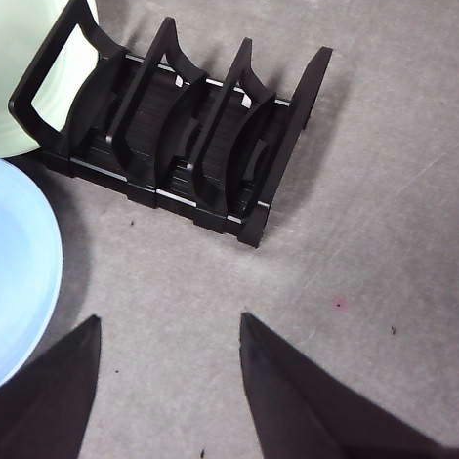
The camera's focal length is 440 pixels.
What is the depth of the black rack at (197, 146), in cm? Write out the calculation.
Actual size ≈ 18.0 cm
Opposite edges: (38, 51), (293, 148)
Size in pixels = √((293 − 38)² + (148 − 51)²) = 273 px
Depth = focal length × actual size / size in pixels = 440 × 18.0 / 273 = 29.0 cm
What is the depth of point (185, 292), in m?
0.317
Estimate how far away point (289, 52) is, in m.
0.372
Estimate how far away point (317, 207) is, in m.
0.326
